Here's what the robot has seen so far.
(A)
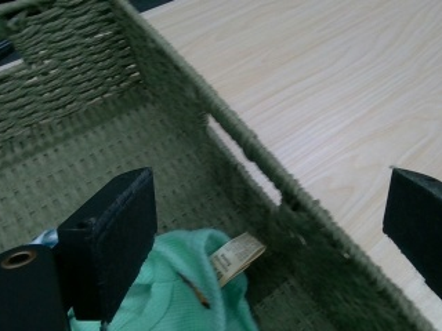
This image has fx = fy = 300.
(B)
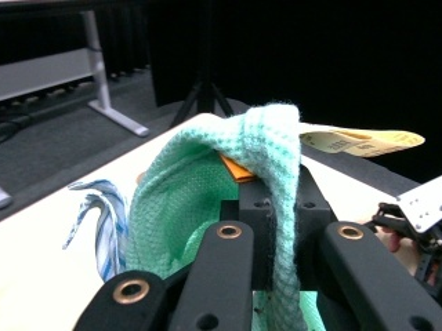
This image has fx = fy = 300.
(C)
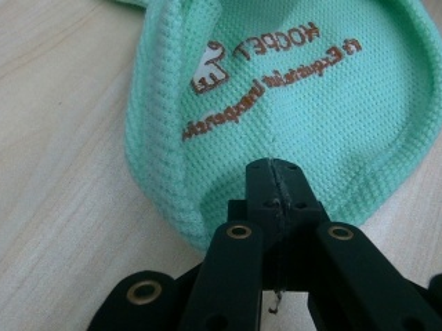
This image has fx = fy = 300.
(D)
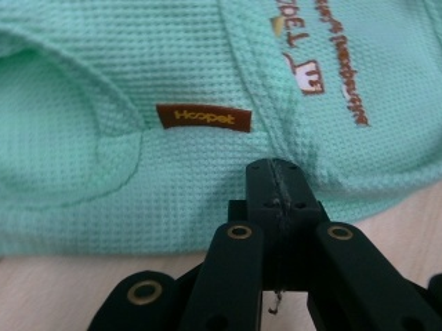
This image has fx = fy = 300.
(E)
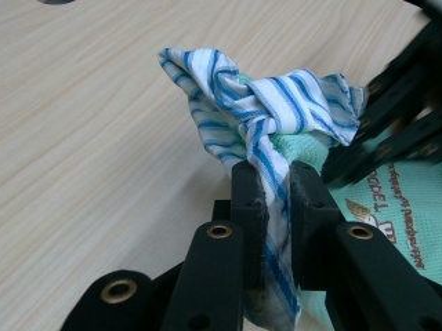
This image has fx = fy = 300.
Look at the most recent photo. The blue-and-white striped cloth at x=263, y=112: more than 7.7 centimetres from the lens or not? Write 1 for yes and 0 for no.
1
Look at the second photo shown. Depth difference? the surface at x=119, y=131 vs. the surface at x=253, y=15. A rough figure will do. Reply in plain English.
How much farther the surface at x=119, y=131 is than the surface at x=253, y=15 from the camera: 42 centimetres.
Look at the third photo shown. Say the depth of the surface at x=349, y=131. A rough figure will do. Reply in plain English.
The distance from the camera to the surface at x=349, y=131 is 12 centimetres.
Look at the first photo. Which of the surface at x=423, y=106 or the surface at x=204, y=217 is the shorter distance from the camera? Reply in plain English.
Depth-wise, of the surface at x=423, y=106 and the surface at x=204, y=217, the nearer is the surface at x=204, y=217.
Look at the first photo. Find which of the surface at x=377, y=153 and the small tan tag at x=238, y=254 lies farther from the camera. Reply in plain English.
Between the surface at x=377, y=153 and the small tan tag at x=238, y=254, the more distant from the lens is the surface at x=377, y=153.
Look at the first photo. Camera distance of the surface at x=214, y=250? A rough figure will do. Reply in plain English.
The surface at x=214, y=250 appears at a camera distance of 21 centimetres.
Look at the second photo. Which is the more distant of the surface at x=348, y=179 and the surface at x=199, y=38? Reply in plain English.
Between the surface at x=348, y=179 and the surface at x=199, y=38, the greater distance from the camera belongs to the surface at x=199, y=38.
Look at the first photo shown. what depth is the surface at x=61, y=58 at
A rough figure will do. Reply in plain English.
The camera sees the surface at x=61, y=58 at a depth of 28 centimetres.
